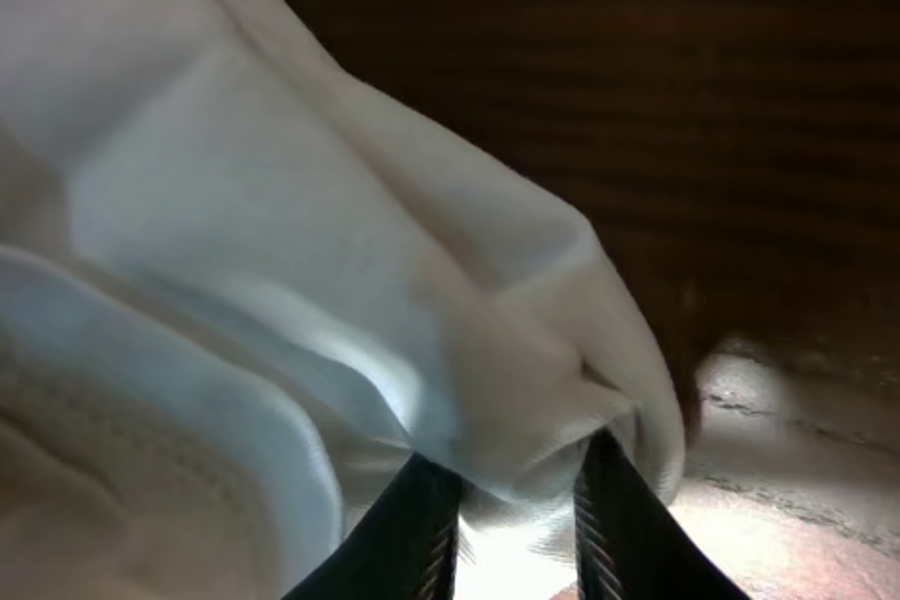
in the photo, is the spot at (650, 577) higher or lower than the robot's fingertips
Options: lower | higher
lower

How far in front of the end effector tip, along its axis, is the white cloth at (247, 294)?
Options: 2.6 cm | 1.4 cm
1.4 cm

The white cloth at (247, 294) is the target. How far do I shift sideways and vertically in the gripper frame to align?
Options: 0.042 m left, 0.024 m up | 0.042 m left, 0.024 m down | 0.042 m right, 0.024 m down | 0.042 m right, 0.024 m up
0.042 m left, 0.024 m up

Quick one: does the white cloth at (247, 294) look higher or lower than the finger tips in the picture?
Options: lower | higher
higher

